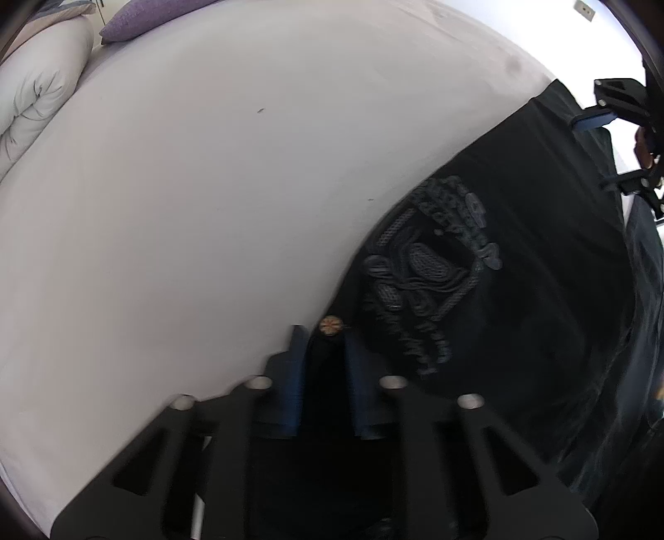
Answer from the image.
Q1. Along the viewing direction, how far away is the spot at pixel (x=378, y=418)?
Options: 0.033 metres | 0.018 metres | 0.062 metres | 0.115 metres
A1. 0.062 metres

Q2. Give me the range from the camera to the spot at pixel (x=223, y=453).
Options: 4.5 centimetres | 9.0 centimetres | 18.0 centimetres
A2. 4.5 centimetres

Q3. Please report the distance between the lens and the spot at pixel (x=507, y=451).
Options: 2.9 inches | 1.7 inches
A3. 1.7 inches

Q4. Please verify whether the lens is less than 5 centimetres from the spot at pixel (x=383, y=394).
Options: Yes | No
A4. No

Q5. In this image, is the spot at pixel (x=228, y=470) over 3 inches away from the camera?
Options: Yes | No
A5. No

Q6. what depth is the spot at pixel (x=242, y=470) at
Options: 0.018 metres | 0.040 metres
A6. 0.040 metres

